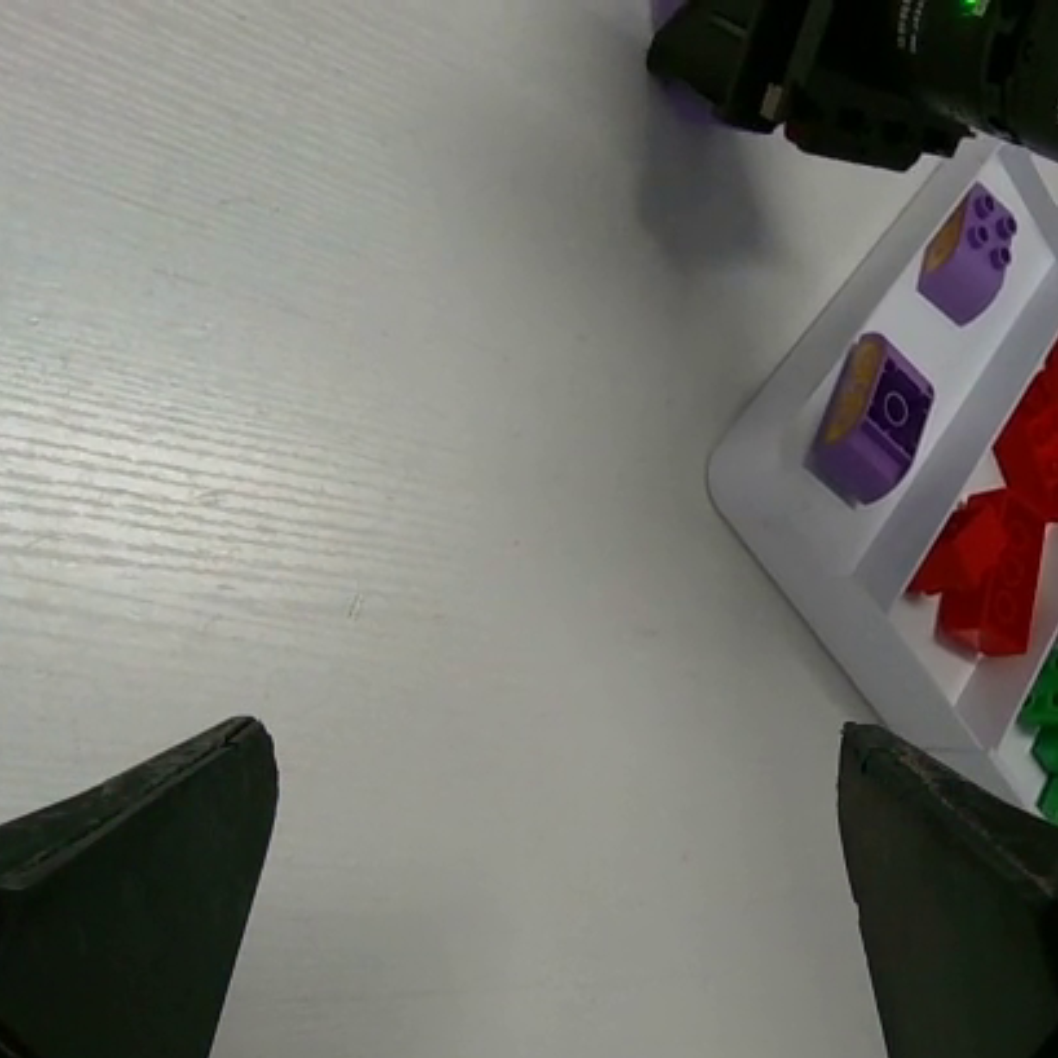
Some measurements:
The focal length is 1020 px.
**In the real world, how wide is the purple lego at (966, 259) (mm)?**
34 millimeters

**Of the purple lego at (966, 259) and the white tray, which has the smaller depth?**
The white tray

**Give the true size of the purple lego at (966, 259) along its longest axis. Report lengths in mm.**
53 millimeters

